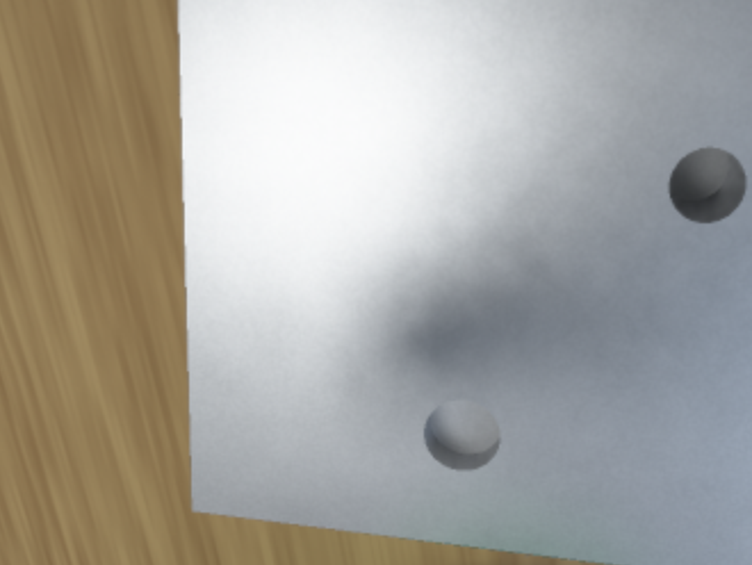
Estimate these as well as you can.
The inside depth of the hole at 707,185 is 21 mm.
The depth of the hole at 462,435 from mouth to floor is 7 mm.
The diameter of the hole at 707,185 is 13 mm.
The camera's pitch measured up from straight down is 19°.
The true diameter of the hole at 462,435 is 15 mm.
